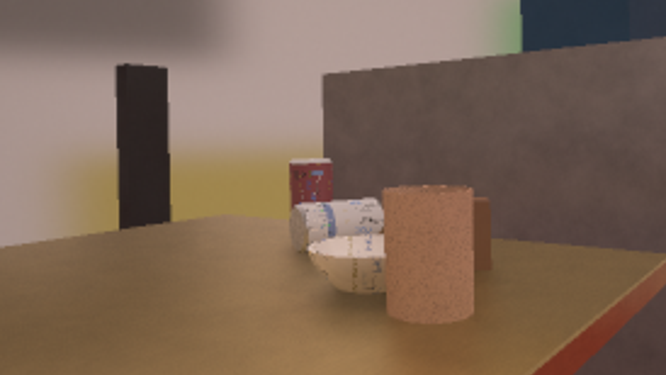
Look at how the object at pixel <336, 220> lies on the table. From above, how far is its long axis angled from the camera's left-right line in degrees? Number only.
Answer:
24
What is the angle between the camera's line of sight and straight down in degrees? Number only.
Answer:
85
